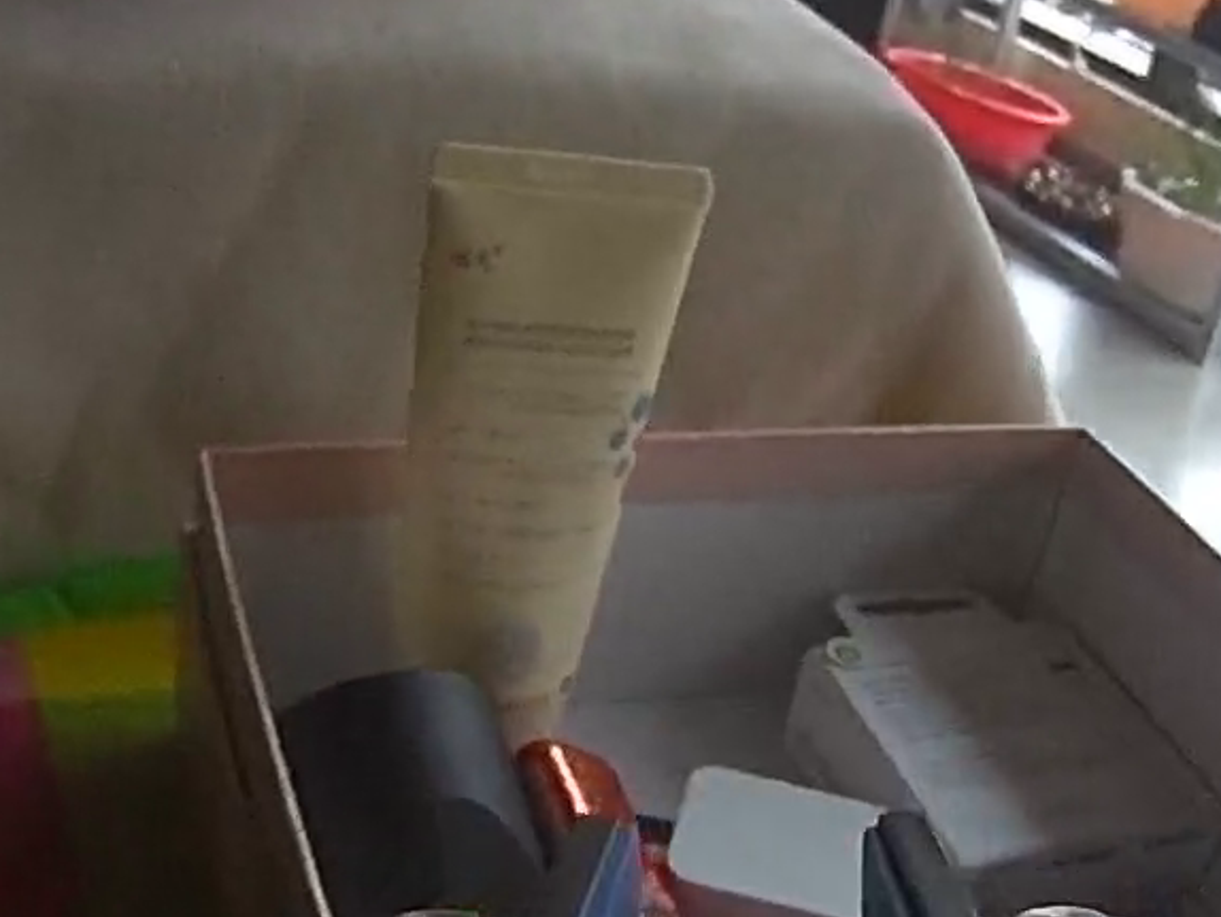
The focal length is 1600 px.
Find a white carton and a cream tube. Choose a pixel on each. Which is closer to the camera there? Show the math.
White carton: pixel (996, 741), depth ≈ 31.7 cm
Cream tube: pixel (547, 384), depth ≈ 26.2 cm
Compare the depths: 26.2 < 31.7
Closer to the camera: cream tube
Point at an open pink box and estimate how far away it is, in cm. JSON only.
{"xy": [847, 447], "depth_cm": 33.5}
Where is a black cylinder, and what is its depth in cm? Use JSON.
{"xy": [409, 788], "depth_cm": 24.6}
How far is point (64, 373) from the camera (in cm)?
31.4
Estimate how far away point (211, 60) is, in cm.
31.1
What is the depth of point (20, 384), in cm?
30.8
